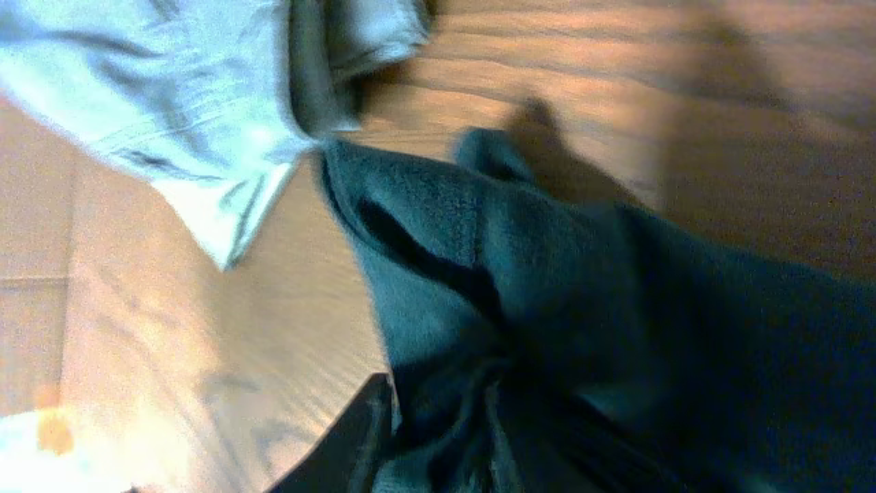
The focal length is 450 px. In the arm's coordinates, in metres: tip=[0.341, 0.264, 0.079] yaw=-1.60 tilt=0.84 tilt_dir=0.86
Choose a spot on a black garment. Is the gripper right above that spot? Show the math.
Black garment: pixel (624, 358)
Where the gripper would land: (432, 407)
Error right in the picture ≈ 0.022 m
Error up in the picture ≈ 0.006 m
Picture right, in the arm's axes = (cos(yaw), sin(yaw)) = (cos(-1.60), sin(-1.60)) = (-0.029, -1.000)
Picture up, in the arm's axes = (-sin(yaw), cos(yaw)) = (1.000, -0.029)
Move = error right × picture right + error up × picture up = 0.022 × (-0.029, -1.000) + 0.006 × (1.000, -0.029) = (0.005, -0.022) m
New position = tip + move = (0.341, 0.264) + (0.005, -0.022) = (0.346, 0.242) m
Length of the move = √(0.005² + (-0.022)²) = 0.023 m
Lined up (within 0.02 m)? 0.023 ≥ 0.02, so no
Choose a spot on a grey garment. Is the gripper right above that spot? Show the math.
Grey garment: pixel (196, 88)
Where the gripper would land: (432, 407)
Error right in the picture ≈ -0.182 m
Error up in the picture ≈ 0.125 m
Picture right, in the arm's axes = (cos(yaw), sin(yaw)) = (cos(-1.60), sin(-1.60)) = (-0.029, -1.000)
Picture up, in the arm's axes = (-sin(yaw), cos(yaw)) = (1.000, -0.029)
Move = error right × picture right + error up × picture up = -0.182 × (-0.029, -1.000) + 0.125 × (1.000, -0.029) = (0.130, 0.178) m
New position = tip + move = (0.341, 0.264) + (0.130, 0.178) = (0.471, 0.442) m
Length of the move = √(0.130² + 0.178²) = 0.220 m
Lined up (within 0.02 m)? 0.220 ≥ 0.02, so no
